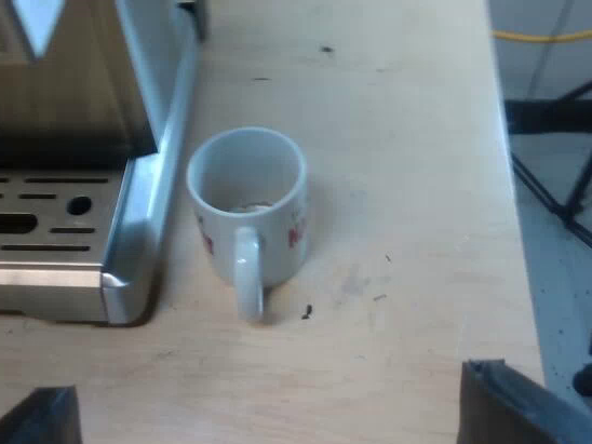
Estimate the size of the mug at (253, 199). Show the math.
True size: about 12.2 cm
Endpoints: (233, 130), (278, 285)
Apparent size = sqrt((278 - 233)^2 + (285 - 130)^2) = 161 px
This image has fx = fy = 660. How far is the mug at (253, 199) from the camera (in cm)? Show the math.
Distance = focal length * true size / apparent size = 660 * 12.2 / 161 = 50.0 cm
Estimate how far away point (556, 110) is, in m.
1.457
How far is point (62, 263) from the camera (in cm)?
46.6
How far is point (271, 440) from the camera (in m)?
0.445
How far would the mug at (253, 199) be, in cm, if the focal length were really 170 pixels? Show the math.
Distance = focal length * true size / apparent size = 170 * 12.2 / 161 = 12.9 cm
